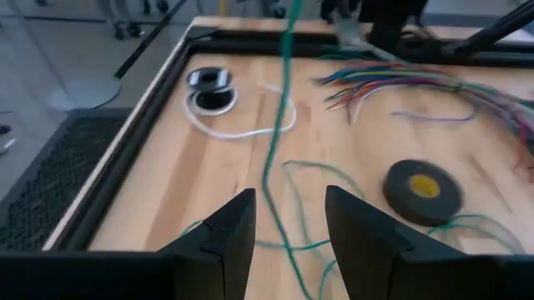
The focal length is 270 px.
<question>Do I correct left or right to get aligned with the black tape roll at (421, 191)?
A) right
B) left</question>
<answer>A) right</answer>
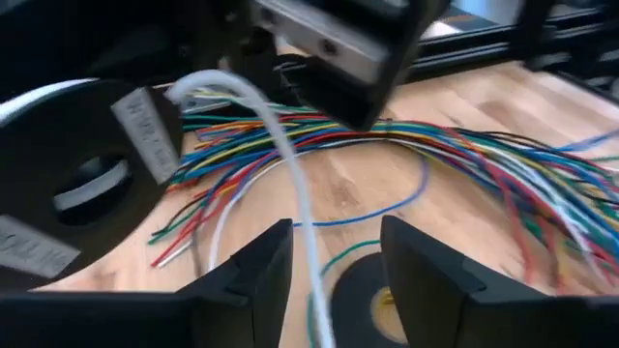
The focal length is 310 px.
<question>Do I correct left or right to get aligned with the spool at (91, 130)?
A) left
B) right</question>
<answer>A) left</answer>
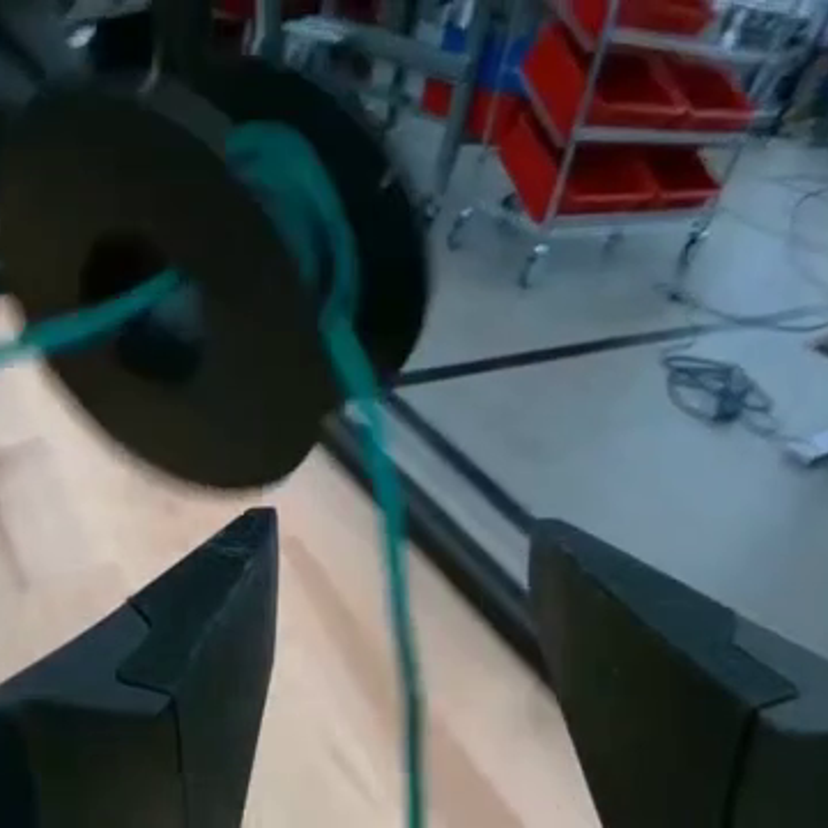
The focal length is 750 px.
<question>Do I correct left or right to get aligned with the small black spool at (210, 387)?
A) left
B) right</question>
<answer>A) left</answer>
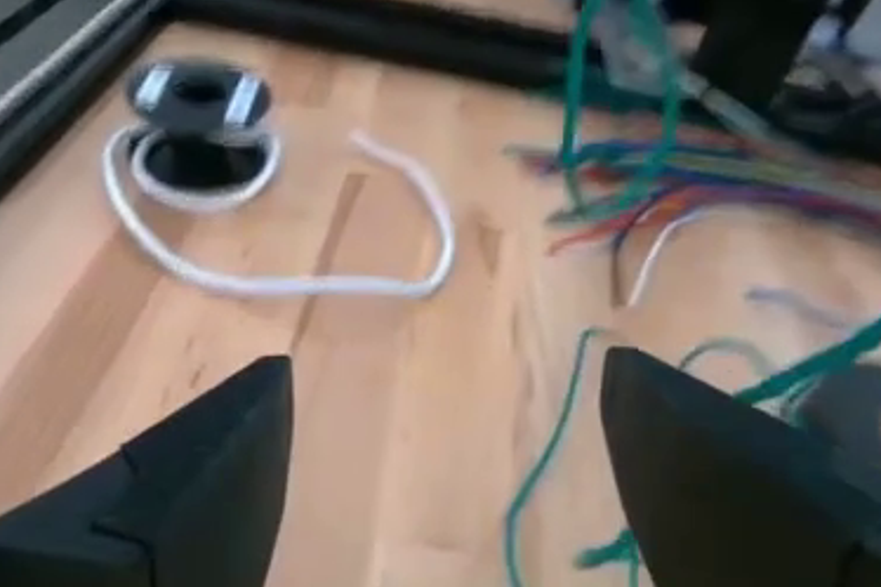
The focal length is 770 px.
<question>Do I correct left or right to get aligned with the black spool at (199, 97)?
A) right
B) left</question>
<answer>B) left</answer>
